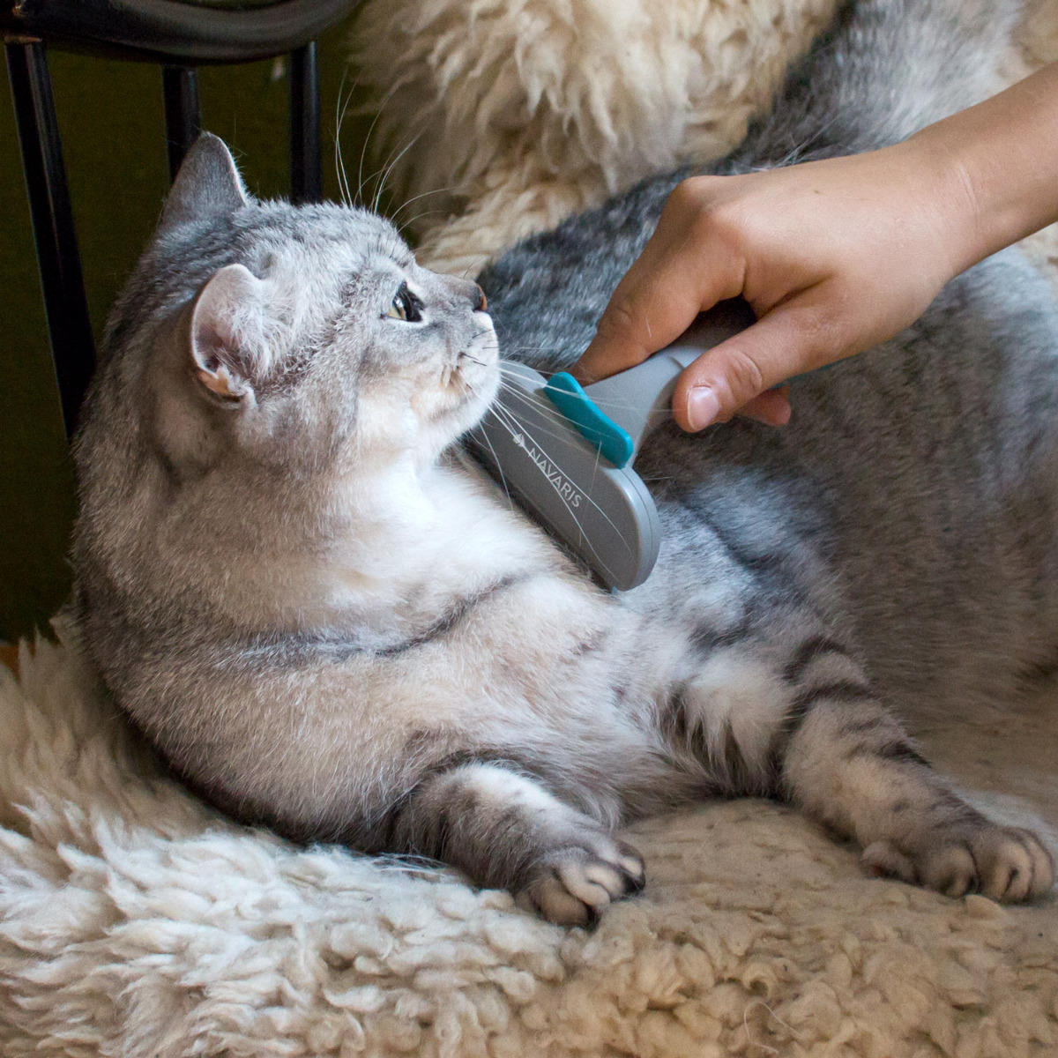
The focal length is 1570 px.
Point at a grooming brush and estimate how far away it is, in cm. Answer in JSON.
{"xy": [592, 449], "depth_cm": 50.4}
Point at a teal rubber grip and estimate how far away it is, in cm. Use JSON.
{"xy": [589, 419], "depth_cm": 50.1}
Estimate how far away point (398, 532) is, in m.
0.51
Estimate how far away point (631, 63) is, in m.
0.63
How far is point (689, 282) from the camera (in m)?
0.50
